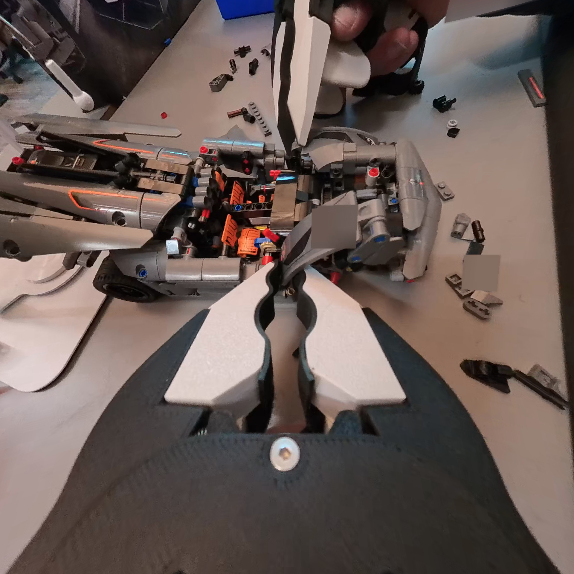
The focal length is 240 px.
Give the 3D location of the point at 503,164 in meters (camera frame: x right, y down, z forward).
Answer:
(0.171, -0.096, 0.190)

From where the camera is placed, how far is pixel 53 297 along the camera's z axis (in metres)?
0.23

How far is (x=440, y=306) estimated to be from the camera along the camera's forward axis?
0.16 meters

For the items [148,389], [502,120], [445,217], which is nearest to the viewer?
[148,389]

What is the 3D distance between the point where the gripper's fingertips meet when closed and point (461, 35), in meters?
0.34

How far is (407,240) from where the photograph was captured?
0.14 metres

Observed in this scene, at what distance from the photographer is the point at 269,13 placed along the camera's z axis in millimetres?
374

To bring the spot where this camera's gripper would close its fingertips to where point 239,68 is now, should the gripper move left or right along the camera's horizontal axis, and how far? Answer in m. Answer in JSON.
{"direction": "left", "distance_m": 0.065}

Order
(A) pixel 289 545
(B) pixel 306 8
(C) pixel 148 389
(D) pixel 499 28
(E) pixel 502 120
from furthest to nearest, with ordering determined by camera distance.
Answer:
(D) pixel 499 28 > (E) pixel 502 120 > (B) pixel 306 8 > (C) pixel 148 389 > (A) pixel 289 545

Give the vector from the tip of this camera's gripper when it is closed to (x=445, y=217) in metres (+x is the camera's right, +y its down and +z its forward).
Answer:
(0.120, -0.037, 0.030)

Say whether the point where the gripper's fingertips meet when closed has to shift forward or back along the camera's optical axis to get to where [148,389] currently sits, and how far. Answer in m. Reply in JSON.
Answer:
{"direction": "back", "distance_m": 0.086}

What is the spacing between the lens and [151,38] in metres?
0.38

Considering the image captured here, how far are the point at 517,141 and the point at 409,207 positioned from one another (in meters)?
0.15

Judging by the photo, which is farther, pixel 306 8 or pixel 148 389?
pixel 306 8

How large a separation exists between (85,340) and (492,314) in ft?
1.00

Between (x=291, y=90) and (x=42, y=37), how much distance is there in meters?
0.36

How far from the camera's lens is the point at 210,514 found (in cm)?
4.2

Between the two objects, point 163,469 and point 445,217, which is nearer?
point 163,469

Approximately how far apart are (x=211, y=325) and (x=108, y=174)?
0.12 metres

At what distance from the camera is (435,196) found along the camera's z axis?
14.9cm

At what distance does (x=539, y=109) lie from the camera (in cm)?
20.3

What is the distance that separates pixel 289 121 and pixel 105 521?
21.8 cm

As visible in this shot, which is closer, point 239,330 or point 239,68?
point 239,330

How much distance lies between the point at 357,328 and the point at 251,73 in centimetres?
37.4

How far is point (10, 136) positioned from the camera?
0.20 m

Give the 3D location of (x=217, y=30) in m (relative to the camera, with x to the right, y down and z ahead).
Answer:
(-0.112, -0.413, 0.387)

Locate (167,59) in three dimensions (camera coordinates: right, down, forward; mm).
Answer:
(-191, -362, 383)
